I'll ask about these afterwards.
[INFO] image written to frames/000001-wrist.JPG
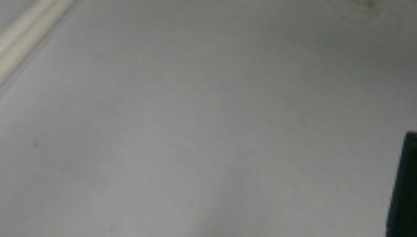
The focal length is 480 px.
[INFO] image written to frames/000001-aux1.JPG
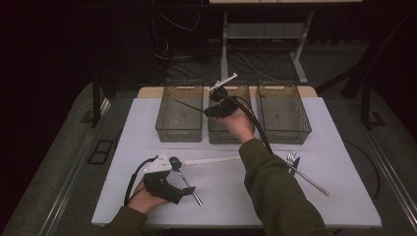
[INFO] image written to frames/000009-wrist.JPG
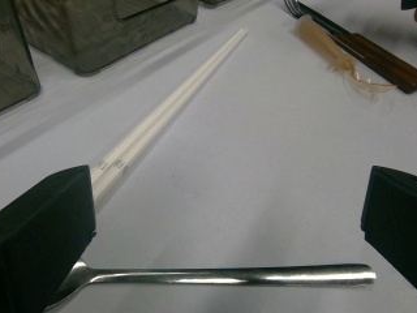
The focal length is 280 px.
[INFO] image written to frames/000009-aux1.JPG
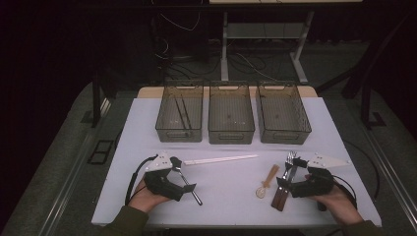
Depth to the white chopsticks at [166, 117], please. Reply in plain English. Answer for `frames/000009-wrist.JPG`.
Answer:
Close to 19.6 centimetres.
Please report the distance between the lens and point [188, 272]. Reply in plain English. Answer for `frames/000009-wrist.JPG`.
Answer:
Estimated at 13.2 centimetres.
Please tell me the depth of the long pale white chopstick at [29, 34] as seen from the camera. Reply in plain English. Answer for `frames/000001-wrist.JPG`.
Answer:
Around 19.2 centimetres.
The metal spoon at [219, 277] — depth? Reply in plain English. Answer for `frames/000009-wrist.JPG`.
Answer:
Around 13.3 centimetres.
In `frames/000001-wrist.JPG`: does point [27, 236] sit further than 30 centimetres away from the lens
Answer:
Nope.
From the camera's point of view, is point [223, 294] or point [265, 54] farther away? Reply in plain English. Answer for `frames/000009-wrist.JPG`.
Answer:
I think point [265, 54].
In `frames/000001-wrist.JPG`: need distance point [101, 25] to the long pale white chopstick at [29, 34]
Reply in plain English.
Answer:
3.2 centimetres
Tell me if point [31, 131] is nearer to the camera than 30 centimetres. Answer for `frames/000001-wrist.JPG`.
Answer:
Yep.
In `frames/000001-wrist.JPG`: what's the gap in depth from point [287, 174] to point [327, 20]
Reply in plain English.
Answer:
I'd say 7.6 centimetres.
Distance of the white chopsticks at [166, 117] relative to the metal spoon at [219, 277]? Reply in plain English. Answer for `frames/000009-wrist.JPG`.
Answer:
11.0 centimetres
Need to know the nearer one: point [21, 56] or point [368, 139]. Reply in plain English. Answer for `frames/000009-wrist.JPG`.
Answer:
Point [21, 56], I think.
